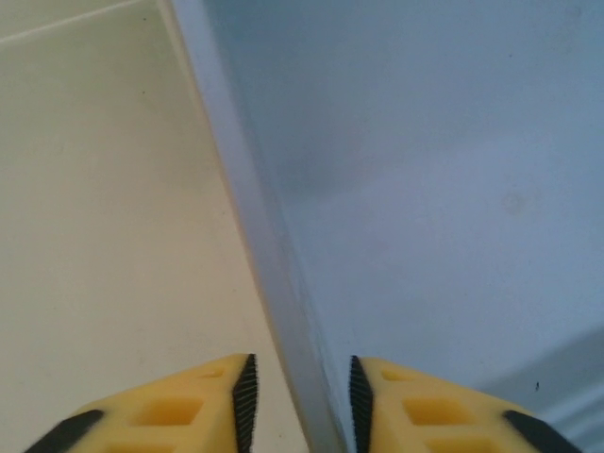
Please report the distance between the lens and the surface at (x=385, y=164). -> Close to 16.0 cm.
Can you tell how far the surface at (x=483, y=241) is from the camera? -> Roughly 16.3 cm.
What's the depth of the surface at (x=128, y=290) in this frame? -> Maybe 15.2 cm.
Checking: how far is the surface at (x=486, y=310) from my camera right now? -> About 16.4 cm.
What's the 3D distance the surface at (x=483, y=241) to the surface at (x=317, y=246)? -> My estimate is 7.3 cm.
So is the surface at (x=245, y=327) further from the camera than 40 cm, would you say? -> nope
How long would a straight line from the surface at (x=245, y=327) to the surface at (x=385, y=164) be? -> Somewhere around 9.1 cm.
